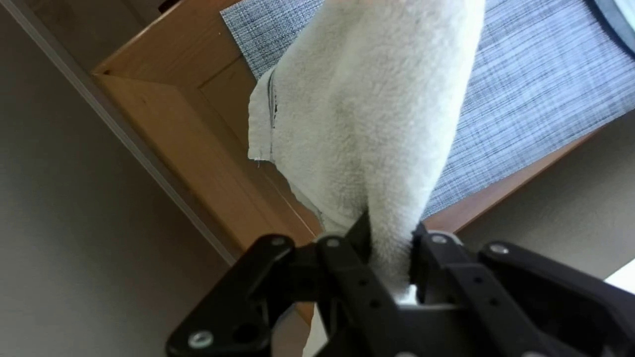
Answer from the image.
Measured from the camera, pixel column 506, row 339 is 7.4 centimetres away.
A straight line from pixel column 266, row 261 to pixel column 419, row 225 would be 6.3 centimetres long.
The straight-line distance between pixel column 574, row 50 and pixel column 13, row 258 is 76.3 centimetres.
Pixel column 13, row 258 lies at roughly 47.5 centimetres from the camera.
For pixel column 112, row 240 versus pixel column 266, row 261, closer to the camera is pixel column 266, row 261.
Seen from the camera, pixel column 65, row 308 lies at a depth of 48.7 centimetres.
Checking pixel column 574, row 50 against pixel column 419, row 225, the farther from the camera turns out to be pixel column 574, row 50.
